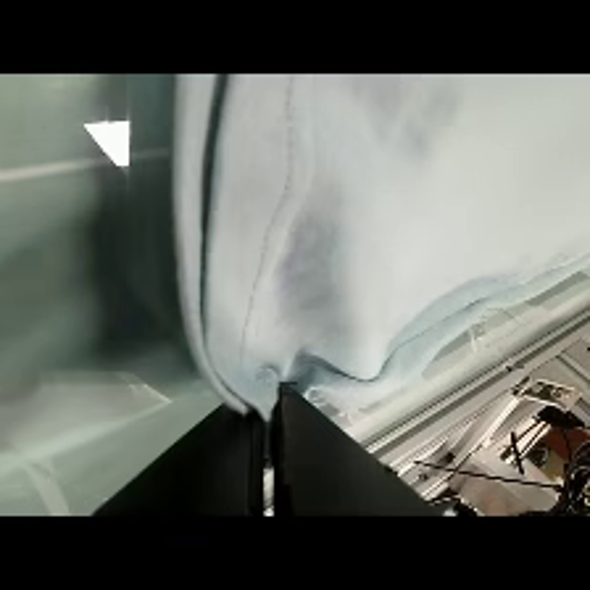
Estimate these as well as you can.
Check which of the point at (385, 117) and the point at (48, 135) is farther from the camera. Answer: The point at (385, 117)
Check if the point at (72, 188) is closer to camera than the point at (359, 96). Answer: Yes
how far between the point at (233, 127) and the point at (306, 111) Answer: 1.5 cm
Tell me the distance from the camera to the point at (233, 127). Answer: 10.1 cm
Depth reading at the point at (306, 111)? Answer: 10.9 cm
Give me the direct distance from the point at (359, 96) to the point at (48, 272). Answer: 6.3 cm
